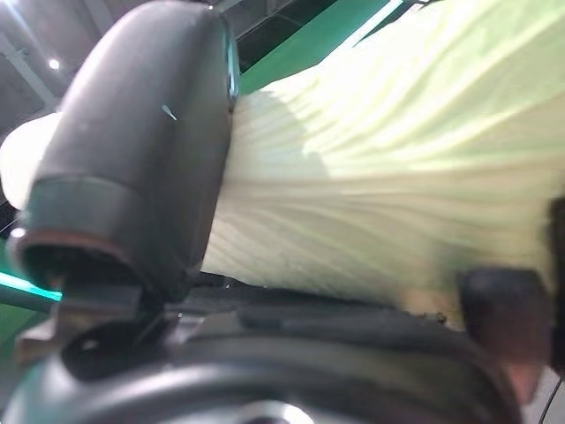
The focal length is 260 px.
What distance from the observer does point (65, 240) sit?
45mm

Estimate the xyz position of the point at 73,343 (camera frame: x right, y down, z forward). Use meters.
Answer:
(-0.033, 0.023, 0.048)

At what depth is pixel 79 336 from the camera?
4.8 centimetres

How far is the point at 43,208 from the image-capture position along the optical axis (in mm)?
46

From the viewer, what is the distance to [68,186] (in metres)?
0.047

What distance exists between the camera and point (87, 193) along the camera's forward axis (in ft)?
0.154

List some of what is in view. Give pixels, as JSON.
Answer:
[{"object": "pale ribbed stalk", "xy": [371, 177]}]

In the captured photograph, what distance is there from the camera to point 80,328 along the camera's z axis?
0.156ft

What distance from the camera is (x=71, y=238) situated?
45 millimetres

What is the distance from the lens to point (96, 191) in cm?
4.7
